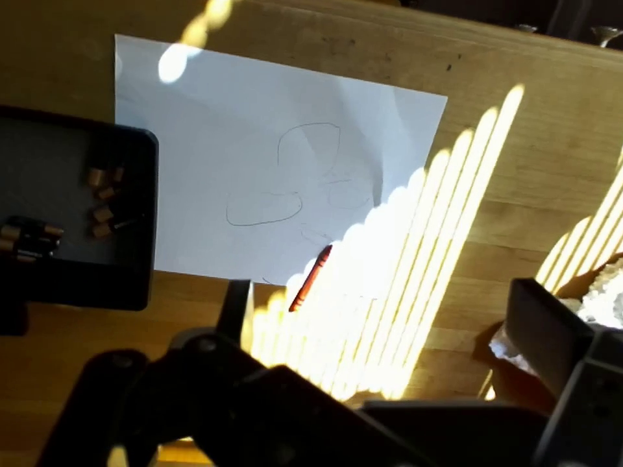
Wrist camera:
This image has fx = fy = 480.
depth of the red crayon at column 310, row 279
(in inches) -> 19.2 inches
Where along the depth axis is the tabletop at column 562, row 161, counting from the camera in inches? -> 17.8 inches
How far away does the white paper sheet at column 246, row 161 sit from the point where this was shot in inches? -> 16.7 inches
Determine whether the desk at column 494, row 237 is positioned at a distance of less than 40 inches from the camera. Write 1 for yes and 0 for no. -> 1
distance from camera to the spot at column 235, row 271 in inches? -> 18.9 inches
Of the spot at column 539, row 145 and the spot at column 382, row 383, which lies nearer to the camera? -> the spot at column 539, row 145
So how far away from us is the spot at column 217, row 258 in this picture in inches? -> 18.5 inches
